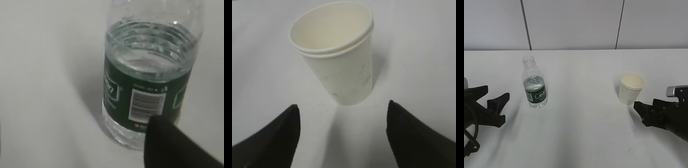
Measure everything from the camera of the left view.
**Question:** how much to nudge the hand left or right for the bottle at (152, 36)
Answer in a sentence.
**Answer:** To line the gripper up with the bottle at (152, 36), it needs to move 5 cm to the right.

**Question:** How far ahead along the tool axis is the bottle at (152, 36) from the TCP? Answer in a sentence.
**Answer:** The axial distance from the jaws to the bottle at (152, 36) is 8 cm.

